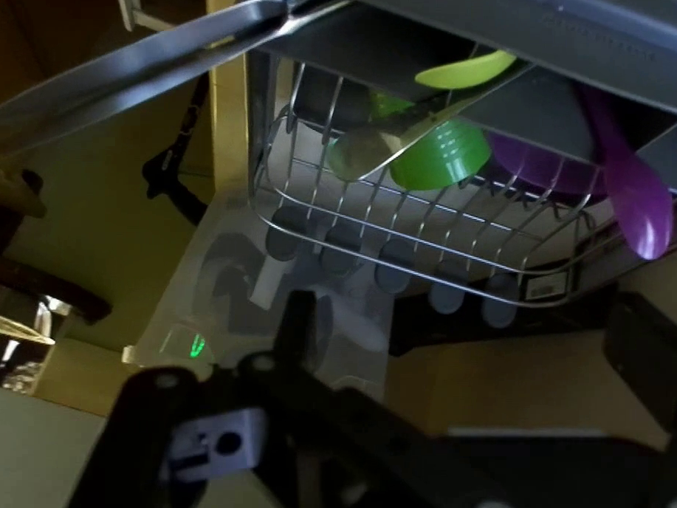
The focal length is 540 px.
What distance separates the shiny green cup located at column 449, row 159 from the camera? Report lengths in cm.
approximately 34.9 cm

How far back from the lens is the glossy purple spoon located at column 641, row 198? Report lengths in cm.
approximately 24.6 cm

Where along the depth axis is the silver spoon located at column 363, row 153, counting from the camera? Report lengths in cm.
approximately 27.7 cm

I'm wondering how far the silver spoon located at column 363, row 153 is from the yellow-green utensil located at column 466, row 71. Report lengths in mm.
approximately 73 mm

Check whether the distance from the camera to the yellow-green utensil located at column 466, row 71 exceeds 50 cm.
no

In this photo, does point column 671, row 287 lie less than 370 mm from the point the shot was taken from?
no

